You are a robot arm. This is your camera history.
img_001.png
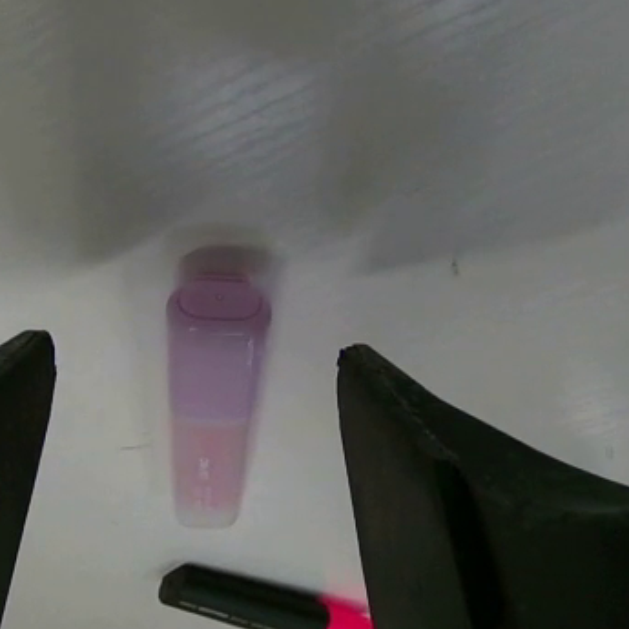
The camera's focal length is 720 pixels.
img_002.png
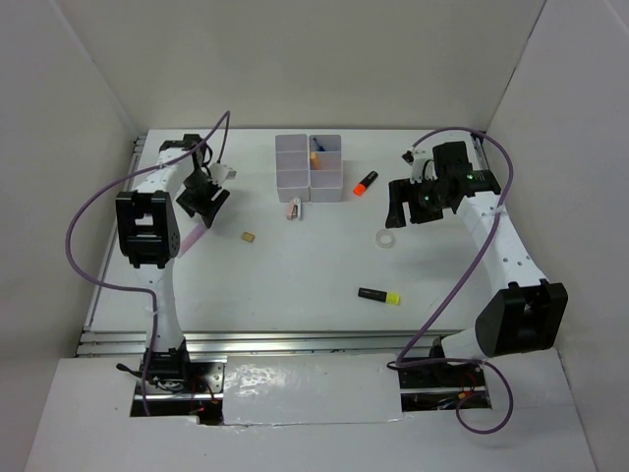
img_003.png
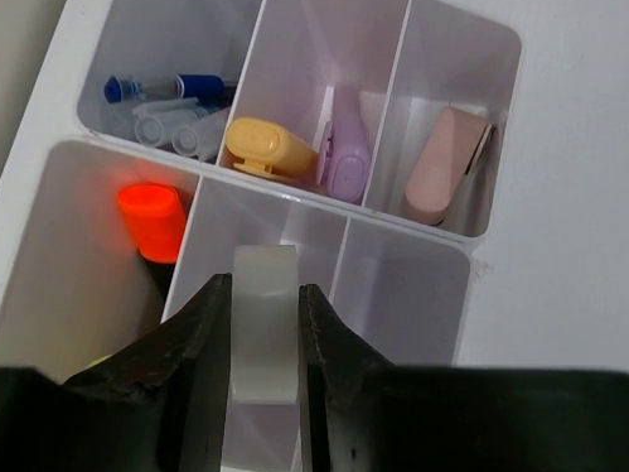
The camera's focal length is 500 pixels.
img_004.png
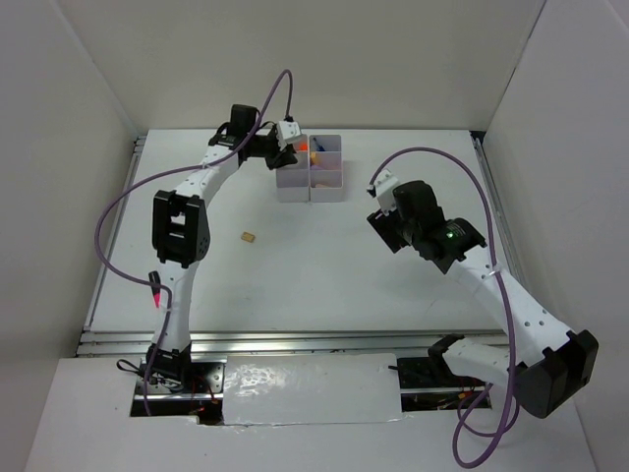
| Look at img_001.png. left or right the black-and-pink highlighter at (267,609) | right |
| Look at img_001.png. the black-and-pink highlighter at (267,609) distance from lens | 31 cm |
